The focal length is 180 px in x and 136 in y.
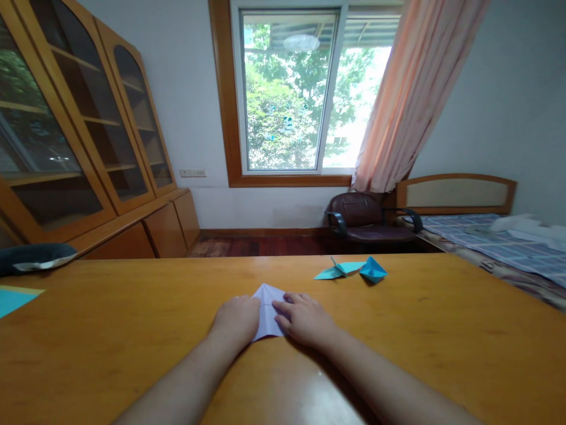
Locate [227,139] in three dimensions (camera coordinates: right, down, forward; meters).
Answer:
(-0.463, -0.808, 1.497)

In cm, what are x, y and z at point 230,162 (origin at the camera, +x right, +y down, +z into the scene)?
(-46.5, -59.3, 158.8)

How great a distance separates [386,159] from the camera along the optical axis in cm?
166.9

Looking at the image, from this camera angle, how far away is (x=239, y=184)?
1.710 m

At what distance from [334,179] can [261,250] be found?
117.3cm

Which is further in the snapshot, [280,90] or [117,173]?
[280,90]

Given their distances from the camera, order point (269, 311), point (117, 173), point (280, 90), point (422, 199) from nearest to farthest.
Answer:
point (269, 311) < point (117, 173) < point (422, 199) < point (280, 90)

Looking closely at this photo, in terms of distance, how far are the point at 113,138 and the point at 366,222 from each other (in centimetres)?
251.7

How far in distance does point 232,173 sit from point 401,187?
1533 millimetres

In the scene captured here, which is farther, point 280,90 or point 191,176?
point 280,90

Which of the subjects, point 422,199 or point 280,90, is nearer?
point 422,199

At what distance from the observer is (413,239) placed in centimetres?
145.6

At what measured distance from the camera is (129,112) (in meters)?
1.016

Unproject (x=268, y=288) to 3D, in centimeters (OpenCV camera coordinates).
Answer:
(-4.0, 26.4, 48.1)

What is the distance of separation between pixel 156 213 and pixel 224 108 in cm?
117.6

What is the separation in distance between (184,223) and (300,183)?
47.96 inches

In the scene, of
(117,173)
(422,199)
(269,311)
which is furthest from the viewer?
(422,199)

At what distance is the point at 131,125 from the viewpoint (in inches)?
40.53

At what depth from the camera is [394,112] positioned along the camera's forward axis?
149.9 cm

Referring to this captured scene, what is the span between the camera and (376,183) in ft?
5.567

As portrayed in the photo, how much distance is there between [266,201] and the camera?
1901 millimetres

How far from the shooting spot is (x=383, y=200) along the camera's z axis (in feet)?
6.109

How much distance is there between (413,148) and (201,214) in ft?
6.690
